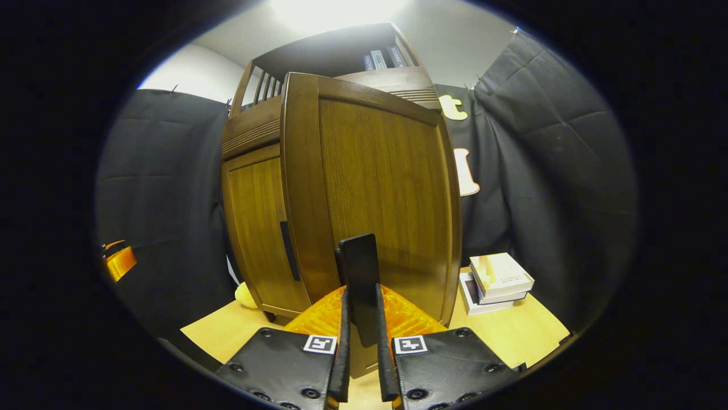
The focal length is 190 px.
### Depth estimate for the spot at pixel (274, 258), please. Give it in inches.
14.8

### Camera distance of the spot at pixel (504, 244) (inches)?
33.7

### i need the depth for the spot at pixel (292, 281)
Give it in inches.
14.9

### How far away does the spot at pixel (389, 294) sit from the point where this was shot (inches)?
4.9

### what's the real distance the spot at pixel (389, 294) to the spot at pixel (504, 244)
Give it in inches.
43.9

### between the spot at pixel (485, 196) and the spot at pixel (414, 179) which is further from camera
spot at pixel (485, 196)

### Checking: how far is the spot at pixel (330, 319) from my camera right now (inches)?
3.5

